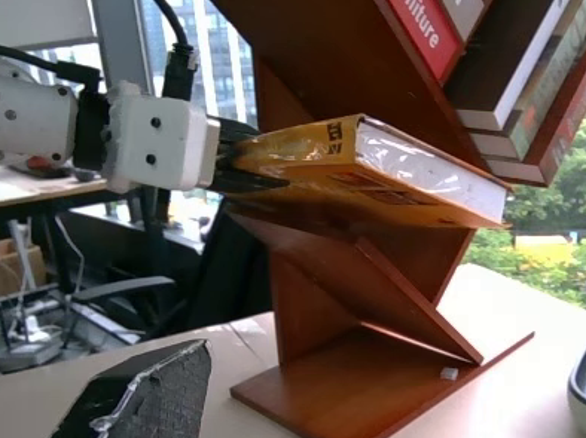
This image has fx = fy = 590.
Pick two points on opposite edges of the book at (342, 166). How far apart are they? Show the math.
True size ≈ 17.8 cm
Opposite edges: (232, 157), (499, 179)
Size in the image = √((499 − 232)² + (179 − 157)²) = 268 px
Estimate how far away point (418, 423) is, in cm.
47.1
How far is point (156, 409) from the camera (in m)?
0.079
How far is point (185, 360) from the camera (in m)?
0.091
